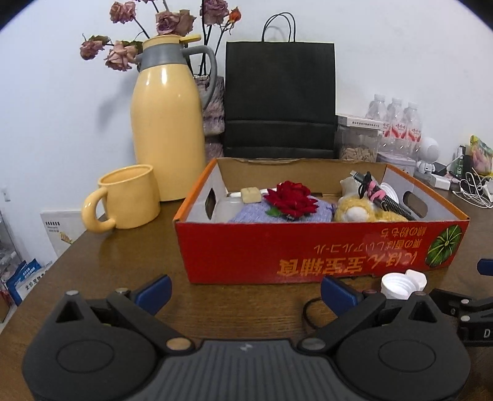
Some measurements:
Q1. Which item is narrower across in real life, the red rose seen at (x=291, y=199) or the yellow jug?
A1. The red rose.

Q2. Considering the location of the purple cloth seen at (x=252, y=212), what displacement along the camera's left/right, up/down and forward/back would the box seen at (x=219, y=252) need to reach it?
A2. Right 2.9 cm, up 3.7 cm and forward 5.0 cm.

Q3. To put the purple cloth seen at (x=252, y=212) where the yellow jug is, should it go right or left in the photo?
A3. Left.

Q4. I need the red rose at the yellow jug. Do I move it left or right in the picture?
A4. Left.

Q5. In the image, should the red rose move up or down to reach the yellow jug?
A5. Up.

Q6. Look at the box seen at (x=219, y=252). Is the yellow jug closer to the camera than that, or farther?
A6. Farther.

